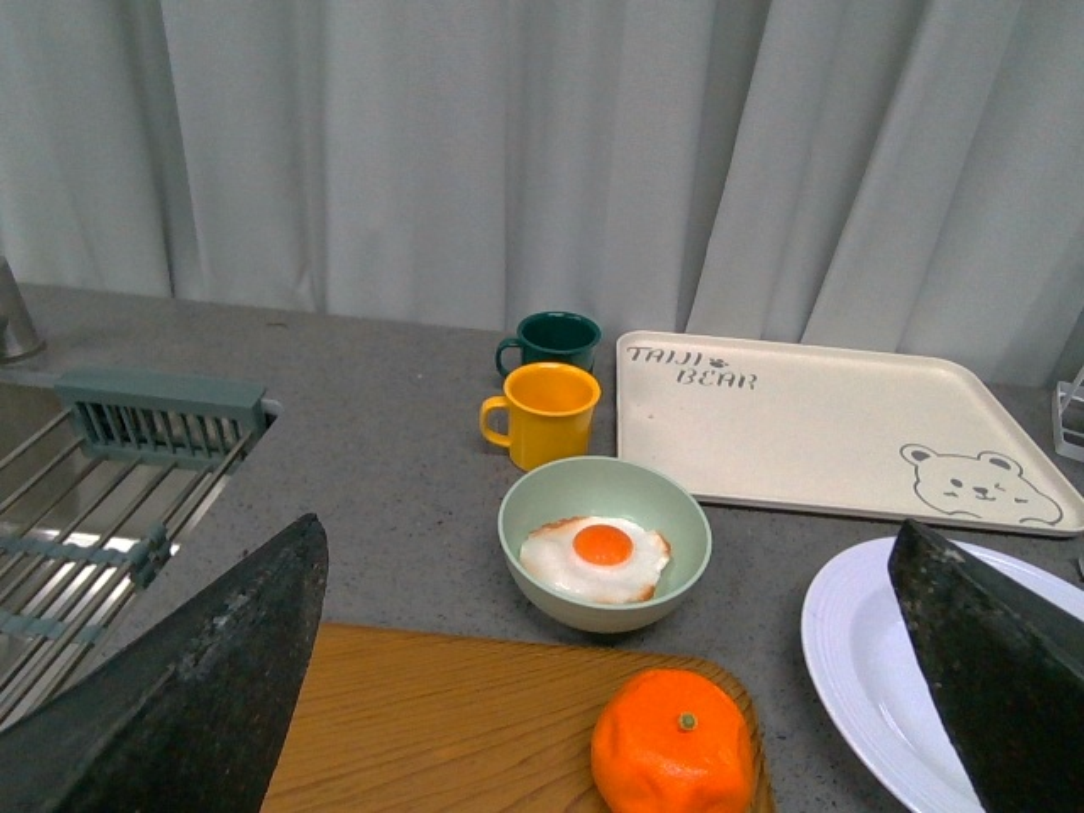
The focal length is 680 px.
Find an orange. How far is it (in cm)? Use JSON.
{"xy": [671, 749], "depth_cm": 29.4}
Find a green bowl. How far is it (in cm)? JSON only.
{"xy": [573, 486], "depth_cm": 47.9}
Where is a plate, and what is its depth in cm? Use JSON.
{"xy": [859, 656], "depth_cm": 39.3}
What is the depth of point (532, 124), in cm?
65.0
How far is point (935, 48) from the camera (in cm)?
55.6
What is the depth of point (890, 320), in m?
0.706
